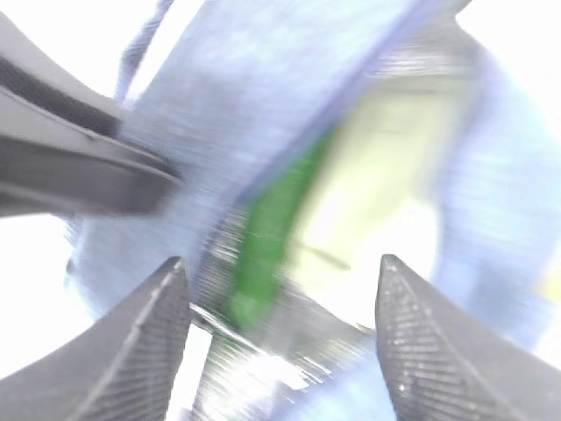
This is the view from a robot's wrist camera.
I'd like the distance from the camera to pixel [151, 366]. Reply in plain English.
Around 3.5 inches.
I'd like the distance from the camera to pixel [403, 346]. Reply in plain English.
Around 3.7 inches.
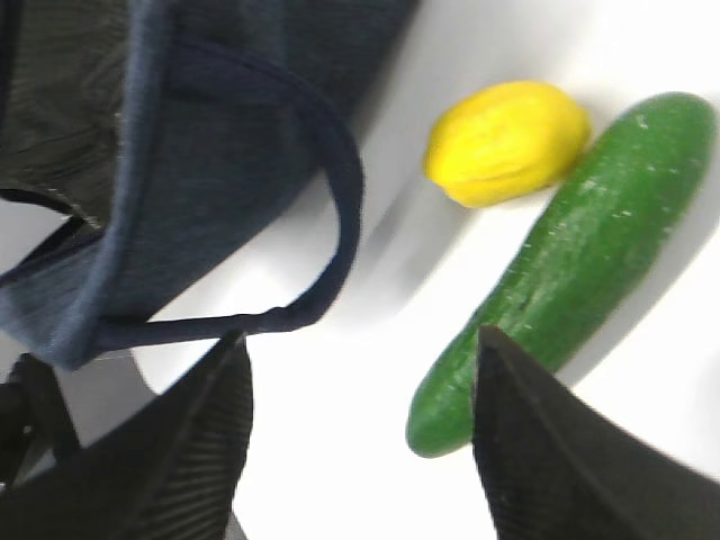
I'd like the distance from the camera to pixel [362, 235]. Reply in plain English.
Around 12.3 inches.
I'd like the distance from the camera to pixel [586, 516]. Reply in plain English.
Around 2.5 inches.
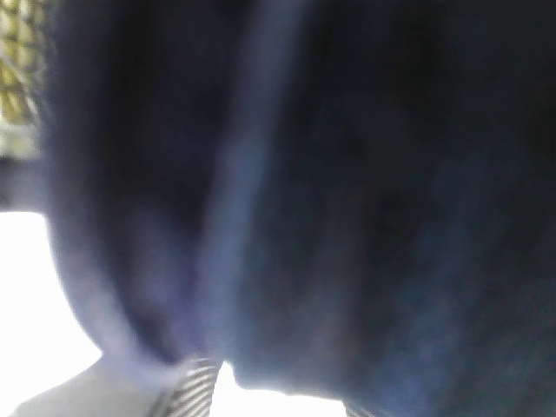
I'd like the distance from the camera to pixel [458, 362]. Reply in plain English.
Around 2.7 inches.
